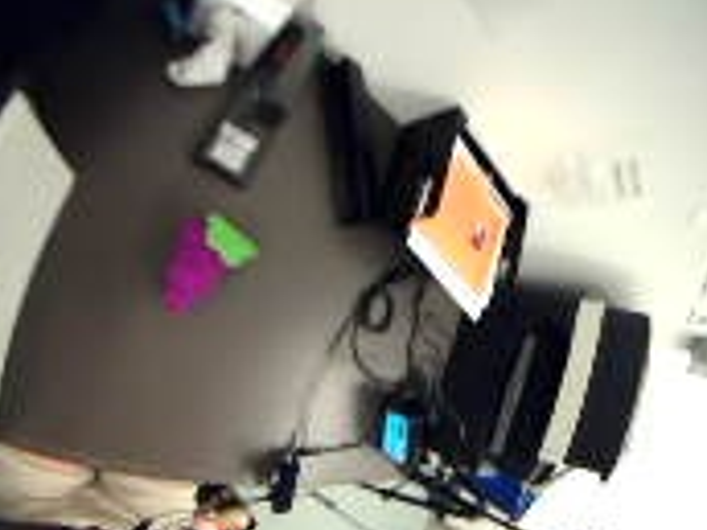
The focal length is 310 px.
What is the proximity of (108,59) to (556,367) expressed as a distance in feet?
4.454

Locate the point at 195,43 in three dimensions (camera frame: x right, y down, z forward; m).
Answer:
(-0.221, -0.330, 0.362)

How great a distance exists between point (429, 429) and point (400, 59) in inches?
26.27

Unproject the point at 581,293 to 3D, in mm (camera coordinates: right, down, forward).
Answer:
(886, 91, 1041)

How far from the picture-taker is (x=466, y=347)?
3.506 feet

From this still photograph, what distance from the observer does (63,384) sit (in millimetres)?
267

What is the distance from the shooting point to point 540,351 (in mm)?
989

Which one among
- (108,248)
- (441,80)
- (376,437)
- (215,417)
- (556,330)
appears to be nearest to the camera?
(108,248)

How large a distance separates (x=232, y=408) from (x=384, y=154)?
1.756 ft

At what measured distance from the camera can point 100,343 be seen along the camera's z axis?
0.304m

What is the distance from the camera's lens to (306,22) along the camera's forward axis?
0.433 meters

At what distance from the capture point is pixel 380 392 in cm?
61.0

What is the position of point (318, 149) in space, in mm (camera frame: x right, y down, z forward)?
(-57, -195, 509)

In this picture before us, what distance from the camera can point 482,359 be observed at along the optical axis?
1.007 meters

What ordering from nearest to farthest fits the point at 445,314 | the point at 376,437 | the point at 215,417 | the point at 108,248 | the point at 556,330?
the point at 108,248 → the point at 215,417 → the point at 376,437 → the point at 445,314 → the point at 556,330

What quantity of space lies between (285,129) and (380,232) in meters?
0.255

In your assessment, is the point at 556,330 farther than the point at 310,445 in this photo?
Yes

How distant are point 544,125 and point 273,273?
1.742 ft

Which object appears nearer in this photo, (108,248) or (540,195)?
(108,248)

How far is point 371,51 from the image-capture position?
472mm

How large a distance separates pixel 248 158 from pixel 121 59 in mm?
236

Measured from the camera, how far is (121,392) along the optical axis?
12.41 inches

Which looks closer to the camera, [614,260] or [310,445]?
[310,445]
